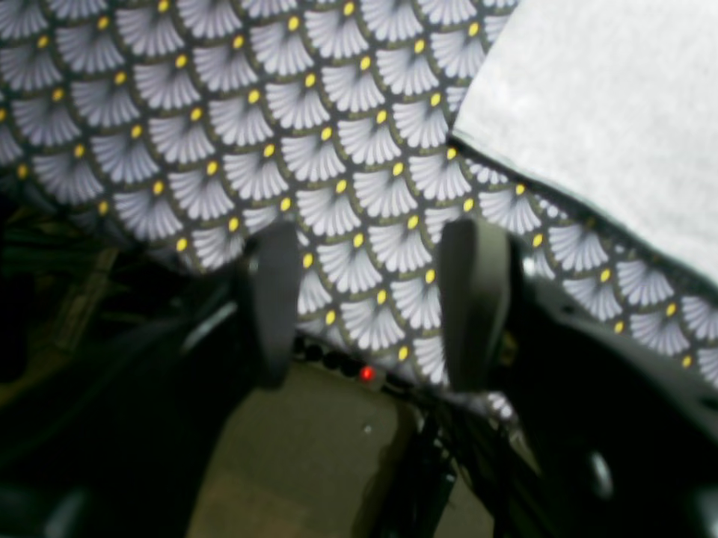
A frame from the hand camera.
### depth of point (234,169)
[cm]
Its depth is about 19.7 cm.

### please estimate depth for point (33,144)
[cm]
About 19.4 cm.

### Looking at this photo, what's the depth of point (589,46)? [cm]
It's roughly 19.9 cm from the lens.

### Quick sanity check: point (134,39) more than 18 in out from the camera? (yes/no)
No.

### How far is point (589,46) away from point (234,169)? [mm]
Approximately 187 mm.

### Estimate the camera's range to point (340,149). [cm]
It's 19.8 cm away.

